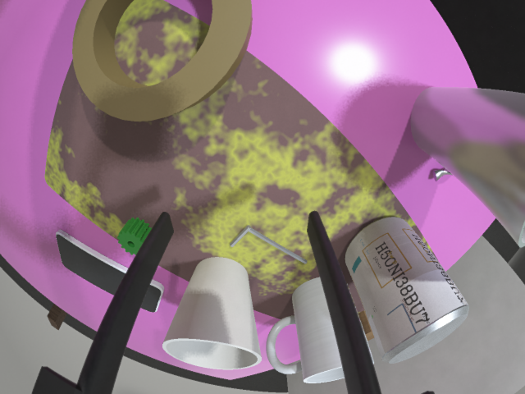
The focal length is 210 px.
Lining the jaws up with the cup near (477, 146) requires a translation of 11.8 centimetres right and 4.8 centimetres up.
To touch the mug near (310, 336), the robot must shift its gripper 5.4 centimetres right, 12.7 centimetres down and 0.2 centimetres back.
The left/right gap between the gripper fingers and the phone measures 17.5 centimetres left.
Distance from the fingertips to the cup near (216, 318): 7.6 centimetres.
The remaining forward travel before the fingers are even with the phone is 4.9 centimetres.
